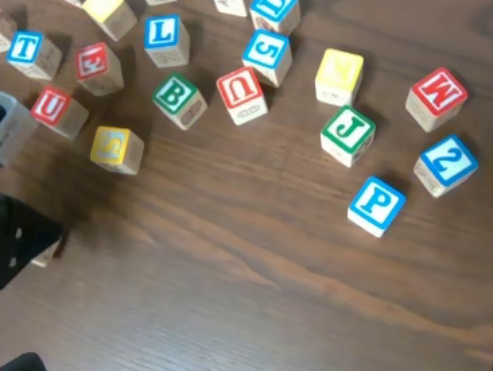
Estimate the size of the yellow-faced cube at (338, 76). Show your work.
Physical size ≈ 3.8 cm
Endpoints: (332, 103), (345, 53)
Size in the image = √((345 − 332)² + (103 − 53)²) = 52 px
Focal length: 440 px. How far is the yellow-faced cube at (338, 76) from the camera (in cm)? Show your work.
Depth = focal length × physical size ÷ size in the image = 440 × 3.8 ÷ 52 = 32.2 cm
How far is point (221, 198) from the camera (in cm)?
36.1
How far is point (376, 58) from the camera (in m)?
0.364
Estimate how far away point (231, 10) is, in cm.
39.0
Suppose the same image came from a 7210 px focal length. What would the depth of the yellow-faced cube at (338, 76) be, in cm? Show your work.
Depth = focal length × physical size ÷ size in the image = 7210 × 3.8 ÷ 52 = 526.9 cm
